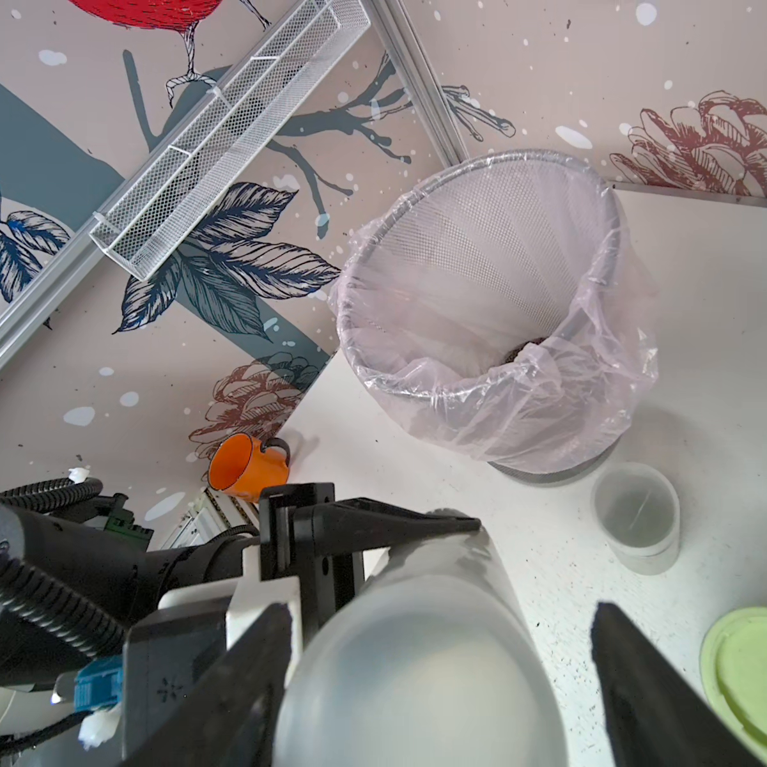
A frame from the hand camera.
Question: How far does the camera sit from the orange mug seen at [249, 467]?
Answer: Approx. 0.633 m

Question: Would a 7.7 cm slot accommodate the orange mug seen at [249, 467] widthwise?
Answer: Nope

